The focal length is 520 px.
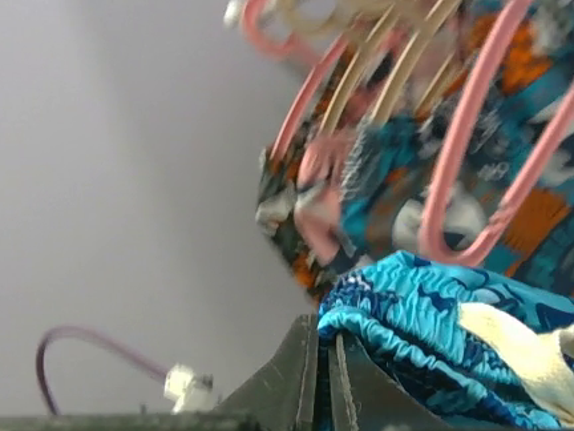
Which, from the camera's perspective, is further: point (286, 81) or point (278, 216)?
point (286, 81)

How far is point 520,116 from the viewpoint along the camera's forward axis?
513 mm

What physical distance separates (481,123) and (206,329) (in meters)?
0.537

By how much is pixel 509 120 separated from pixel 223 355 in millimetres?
580

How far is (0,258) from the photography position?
2.322 ft

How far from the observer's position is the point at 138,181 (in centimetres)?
76.7

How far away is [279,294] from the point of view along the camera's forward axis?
88.7cm

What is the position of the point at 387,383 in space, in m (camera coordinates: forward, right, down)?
(0.088, 0.017, 0.029)

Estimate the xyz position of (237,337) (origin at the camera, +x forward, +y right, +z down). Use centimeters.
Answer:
(87.0, -8.3, 20.4)

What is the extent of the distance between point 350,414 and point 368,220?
44.0 centimetres

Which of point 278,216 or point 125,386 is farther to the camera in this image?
point 125,386

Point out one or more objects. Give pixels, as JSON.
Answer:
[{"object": "hanger", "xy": [468, 105]}]

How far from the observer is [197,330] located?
2.744 feet

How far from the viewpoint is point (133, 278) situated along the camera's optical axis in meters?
0.784

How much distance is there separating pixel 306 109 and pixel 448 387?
0.566m

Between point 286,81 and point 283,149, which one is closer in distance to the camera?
point 283,149

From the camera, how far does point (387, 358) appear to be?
0.415 ft

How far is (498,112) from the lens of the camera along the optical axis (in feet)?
1.675
